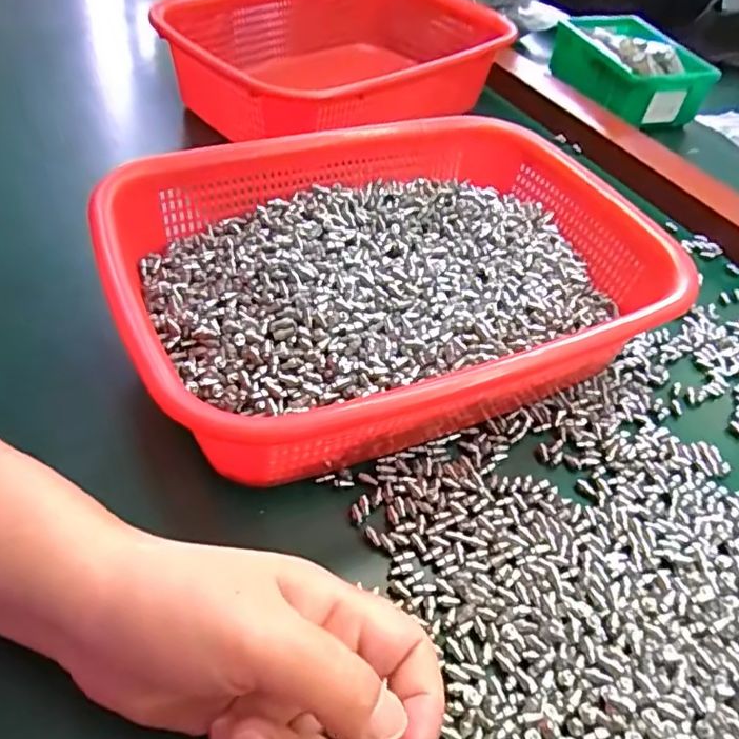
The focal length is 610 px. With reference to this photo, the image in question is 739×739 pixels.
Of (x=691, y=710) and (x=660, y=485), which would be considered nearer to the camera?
(x=691, y=710)

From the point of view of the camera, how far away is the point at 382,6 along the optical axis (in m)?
0.63

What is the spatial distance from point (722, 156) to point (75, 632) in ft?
2.22

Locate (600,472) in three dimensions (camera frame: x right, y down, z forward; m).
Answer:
(0.118, 0.053, 0.318)

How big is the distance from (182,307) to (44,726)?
7.43 inches

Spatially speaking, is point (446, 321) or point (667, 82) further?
point (667, 82)

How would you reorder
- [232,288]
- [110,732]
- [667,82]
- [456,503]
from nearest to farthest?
[110,732]
[456,503]
[232,288]
[667,82]

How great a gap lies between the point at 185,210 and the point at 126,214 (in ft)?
0.12

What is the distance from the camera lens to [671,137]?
2.068 feet

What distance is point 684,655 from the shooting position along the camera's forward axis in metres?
0.25

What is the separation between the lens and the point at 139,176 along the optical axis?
328 millimetres

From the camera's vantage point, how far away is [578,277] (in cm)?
37.6

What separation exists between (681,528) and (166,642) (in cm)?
24.4

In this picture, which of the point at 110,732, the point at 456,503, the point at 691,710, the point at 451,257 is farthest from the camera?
the point at 451,257

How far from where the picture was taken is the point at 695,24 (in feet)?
2.47

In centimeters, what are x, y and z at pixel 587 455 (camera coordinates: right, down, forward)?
(11.4, 4.5, 32.4)

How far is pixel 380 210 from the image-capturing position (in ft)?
1.26

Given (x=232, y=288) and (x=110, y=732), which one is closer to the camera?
(x=110, y=732)

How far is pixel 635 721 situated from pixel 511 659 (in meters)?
0.05

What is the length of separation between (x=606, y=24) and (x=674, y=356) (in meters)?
0.46

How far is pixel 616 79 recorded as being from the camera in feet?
1.96

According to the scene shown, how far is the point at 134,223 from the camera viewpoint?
0.33 m

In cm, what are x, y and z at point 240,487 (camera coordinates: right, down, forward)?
(-6.2, 5.6, 29.0)
